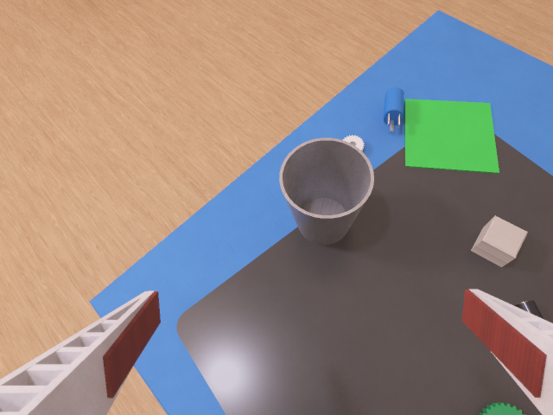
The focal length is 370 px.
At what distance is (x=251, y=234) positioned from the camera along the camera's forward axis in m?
0.432

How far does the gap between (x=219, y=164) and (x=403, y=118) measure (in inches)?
39.81

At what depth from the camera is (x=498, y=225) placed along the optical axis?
377mm

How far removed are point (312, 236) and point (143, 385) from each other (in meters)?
0.958

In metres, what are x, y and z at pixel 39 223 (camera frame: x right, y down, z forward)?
(-0.877, 0.059, 1.374)

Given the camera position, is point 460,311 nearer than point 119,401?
Yes

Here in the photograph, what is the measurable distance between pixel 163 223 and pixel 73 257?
33.1cm

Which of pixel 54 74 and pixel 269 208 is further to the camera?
pixel 54 74

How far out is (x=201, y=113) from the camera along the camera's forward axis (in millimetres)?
1544

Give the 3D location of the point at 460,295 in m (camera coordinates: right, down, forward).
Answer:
(0.188, 0.090, 0.381)

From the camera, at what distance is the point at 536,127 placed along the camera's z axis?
464 mm

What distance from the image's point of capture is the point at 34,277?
1.279 m

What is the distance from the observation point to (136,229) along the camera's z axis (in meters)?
1.328

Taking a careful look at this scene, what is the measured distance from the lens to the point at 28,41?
6.081ft

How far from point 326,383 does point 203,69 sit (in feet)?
5.137

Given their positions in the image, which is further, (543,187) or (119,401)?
(119,401)

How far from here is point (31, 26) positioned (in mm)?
1907
